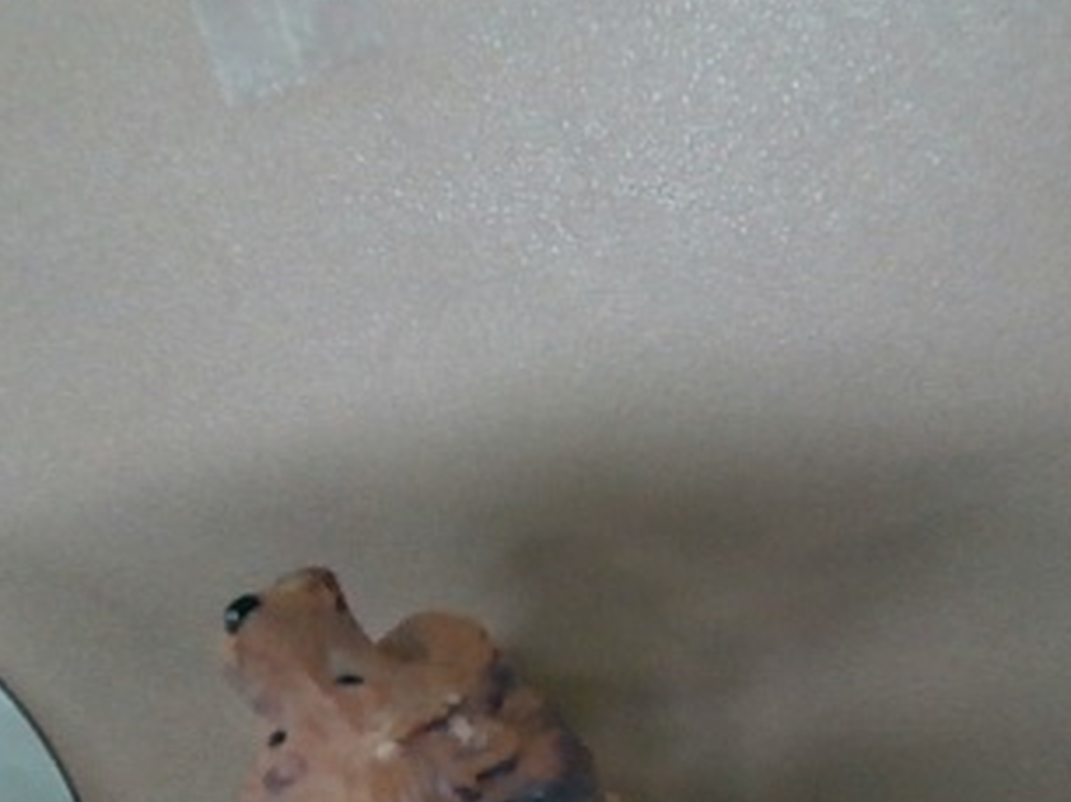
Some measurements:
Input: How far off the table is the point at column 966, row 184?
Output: Its height is 0mm.
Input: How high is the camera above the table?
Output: The camera is at 189mm.
